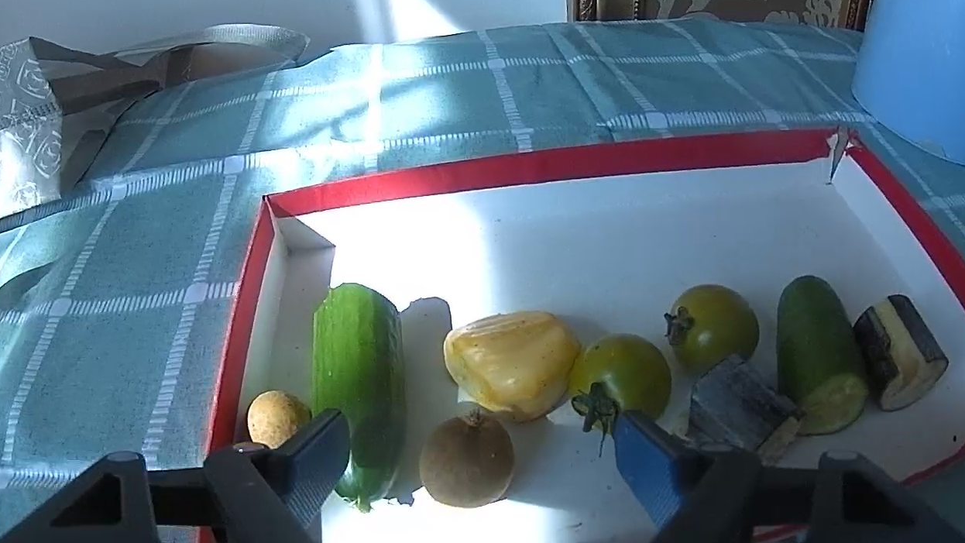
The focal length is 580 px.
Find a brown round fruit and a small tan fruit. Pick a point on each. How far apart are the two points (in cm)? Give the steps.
Brown round fruit: pixel (467, 459), depth ≈ 16.5 cm
Small tan fruit: pixel (276, 419), depth ≈ 17.7 cm
Gap in the image plane ≈ 6.3 cm
Depth gap = 17.7 - 16.5 = 1.2 cm
Distance = √(gap in the image plane² + depth gap²) = √(6.3² + 1.2²) = 6.4 cm
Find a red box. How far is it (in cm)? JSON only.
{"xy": [501, 167], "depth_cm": 26.8}
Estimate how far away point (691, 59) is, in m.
0.42
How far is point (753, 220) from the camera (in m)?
0.27
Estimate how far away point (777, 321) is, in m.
0.21
